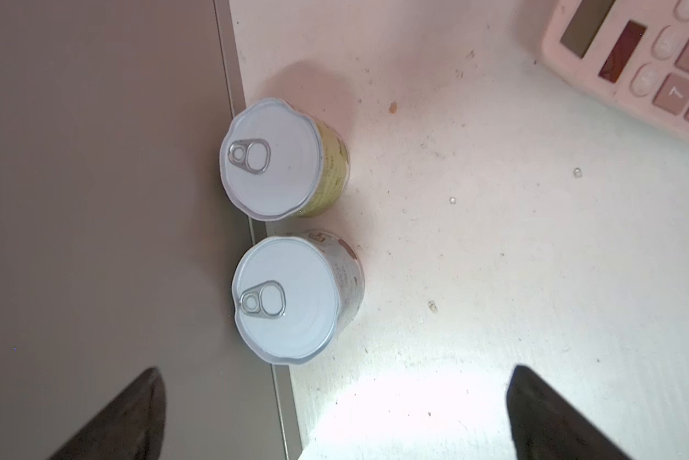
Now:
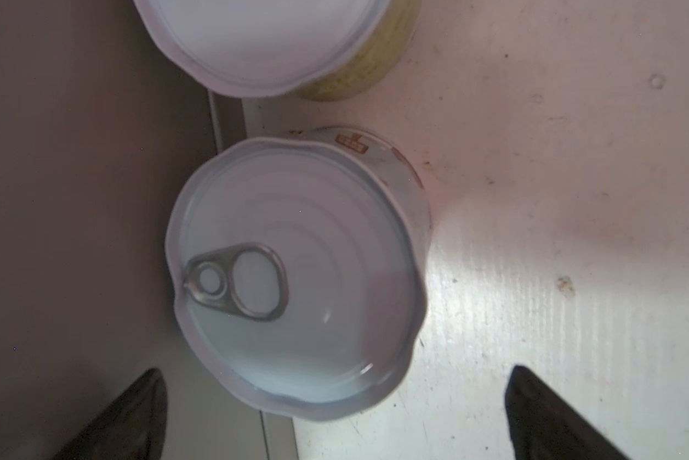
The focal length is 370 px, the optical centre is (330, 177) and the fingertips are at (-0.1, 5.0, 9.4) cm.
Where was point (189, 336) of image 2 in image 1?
[240, 329]
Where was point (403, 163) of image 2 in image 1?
[343, 246]
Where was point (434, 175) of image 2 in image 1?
[362, 252]
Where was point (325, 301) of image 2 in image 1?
[300, 305]
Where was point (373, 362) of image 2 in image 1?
[321, 332]
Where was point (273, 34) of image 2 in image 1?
[278, 196]
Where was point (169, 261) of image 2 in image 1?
[233, 293]
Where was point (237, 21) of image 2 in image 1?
[263, 191]
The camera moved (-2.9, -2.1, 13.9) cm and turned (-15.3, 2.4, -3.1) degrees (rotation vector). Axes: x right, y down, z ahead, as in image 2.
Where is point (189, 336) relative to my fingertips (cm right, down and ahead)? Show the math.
Same point in image 1: (240, 329)
Lens distortion: small, but non-square pixels can throw off triangulation
Depth: about 11.0 cm
Right of the camera: about -4.2 cm
Down from the camera: about 4.4 cm
From the fingertips = (right, down, depth) - fingertips = (-4.2, 4.4, 11.0) - (-0.1, 5.0, 9.4) = (-4.1, -0.6, 1.6) cm
Between the fingers? no
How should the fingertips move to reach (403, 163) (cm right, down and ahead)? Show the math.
Same point in image 1: (343, 246)
Lens distortion: small
Without the rotation = (343, 246) rotated by (15.3, -2.4, 3.1) degrees = (326, 147)
Shift in x = 326 - 403 = -77 px
Pixels from centre = 326 - 330 = -4 px
Depth = (focal length * move right - pixels from centre * move ahead) / shift = (370 * (-2.9) - (-4) * 13.9) / (-77) = (-1073 - (-55.6)) / (-77) = -1017.4 / (-77) = 13.2 cm
Right of the camera = (x - centre x) * depth / focal length = (403 - 330) * 13.2 / 370 = 2.6 cm
Down from the camera = (y - centre y) * depth / focal length = (163 - 177) * 13.2 / 370 = -0.5 cm
From the fingertips = (right, down, depth) - fingertips = (2.6, -0.5, 13.2) - (-0.1, 5.0, 9.4) = (2.7, -5.5, 3.8) cm
Between the fingers? no
